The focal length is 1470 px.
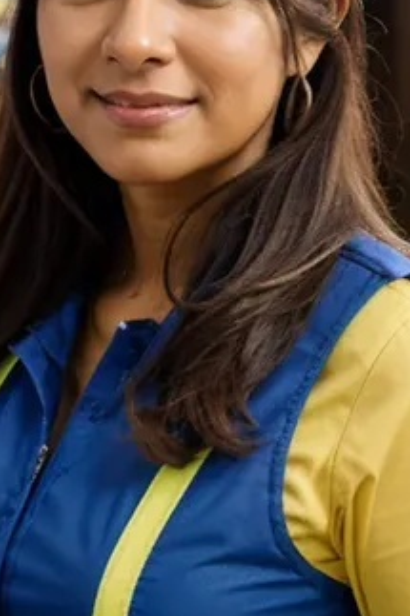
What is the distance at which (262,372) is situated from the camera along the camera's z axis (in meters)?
1.35

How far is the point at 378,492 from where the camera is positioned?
1258mm

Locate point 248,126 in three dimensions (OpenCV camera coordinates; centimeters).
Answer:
(4, -18, 145)

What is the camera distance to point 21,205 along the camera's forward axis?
1796mm

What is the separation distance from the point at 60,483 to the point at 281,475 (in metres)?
0.24

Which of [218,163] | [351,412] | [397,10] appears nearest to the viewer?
[351,412]

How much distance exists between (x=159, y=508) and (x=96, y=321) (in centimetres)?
40

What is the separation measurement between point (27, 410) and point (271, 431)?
1.18 ft

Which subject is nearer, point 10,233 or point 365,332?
point 365,332

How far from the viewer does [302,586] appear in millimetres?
1315

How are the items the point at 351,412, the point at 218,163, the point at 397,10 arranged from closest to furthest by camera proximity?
the point at 351,412
the point at 218,163
the point at 397,10

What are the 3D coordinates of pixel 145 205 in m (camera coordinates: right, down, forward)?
(-0.06, -0.11, 1.60)

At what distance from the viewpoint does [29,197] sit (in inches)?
70.7

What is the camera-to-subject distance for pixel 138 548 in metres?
1.33

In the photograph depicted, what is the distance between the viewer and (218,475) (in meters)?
1.33

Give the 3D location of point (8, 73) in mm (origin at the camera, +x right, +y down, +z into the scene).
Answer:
(-227, -271, 1687)

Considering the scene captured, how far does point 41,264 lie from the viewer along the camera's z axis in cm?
175

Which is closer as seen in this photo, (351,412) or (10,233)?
(351,412)

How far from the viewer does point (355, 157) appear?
153cm

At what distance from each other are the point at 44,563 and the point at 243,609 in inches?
7.8

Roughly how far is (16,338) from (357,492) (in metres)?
0.55

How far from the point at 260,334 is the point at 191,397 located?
89mm

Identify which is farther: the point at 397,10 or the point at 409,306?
the point at 397,10
